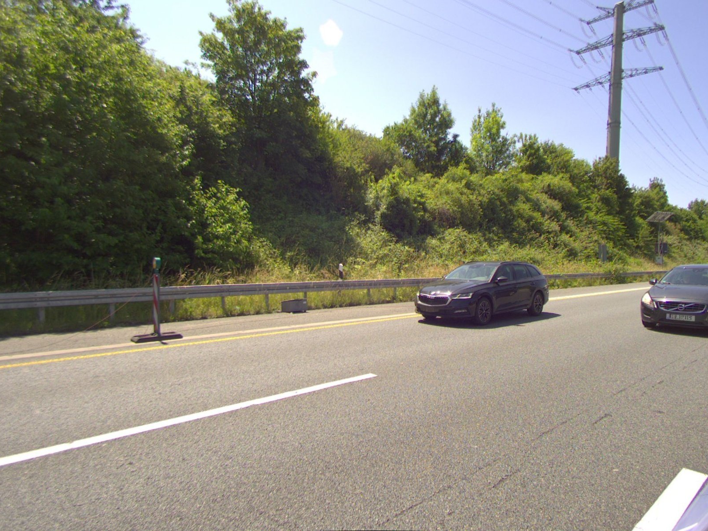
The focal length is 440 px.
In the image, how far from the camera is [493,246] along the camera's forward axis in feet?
92.5

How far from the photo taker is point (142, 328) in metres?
9.45

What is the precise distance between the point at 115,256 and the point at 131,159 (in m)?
2.80

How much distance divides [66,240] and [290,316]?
19.4 feet

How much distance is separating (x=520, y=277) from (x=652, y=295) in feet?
9.63

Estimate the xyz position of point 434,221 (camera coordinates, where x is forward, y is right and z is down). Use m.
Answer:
(27.14, 5.04, -2.61)

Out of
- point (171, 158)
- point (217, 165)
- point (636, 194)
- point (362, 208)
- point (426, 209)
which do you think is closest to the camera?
point (171, 158)

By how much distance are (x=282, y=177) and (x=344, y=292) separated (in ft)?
30.1

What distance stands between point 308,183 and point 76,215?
14175mm

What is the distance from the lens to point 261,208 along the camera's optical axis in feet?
66.9

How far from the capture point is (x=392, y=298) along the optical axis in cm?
1593

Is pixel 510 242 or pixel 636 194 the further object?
pixel 636 194

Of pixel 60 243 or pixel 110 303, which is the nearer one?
pixel 110 303

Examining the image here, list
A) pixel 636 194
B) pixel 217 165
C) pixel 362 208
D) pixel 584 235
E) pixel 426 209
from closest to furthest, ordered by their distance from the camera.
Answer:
1. pixel 217 165
2. pixel 362 208
3. pixel 426 209
4. pixel 584 235
5. pixel 636 194

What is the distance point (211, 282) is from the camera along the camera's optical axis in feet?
42.1

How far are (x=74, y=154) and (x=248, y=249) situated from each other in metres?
6.09

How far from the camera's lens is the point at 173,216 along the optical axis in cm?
1407

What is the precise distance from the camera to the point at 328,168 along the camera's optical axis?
77.0 feet

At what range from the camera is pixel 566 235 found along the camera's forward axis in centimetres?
3307

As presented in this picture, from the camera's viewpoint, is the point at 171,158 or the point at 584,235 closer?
the point at 171,158

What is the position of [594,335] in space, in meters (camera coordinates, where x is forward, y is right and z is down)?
(8.53, 4.78, 1.34)

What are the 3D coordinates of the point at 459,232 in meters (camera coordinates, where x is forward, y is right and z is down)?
(25.90, 6.29, -1.87)

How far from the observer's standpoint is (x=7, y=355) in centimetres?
694
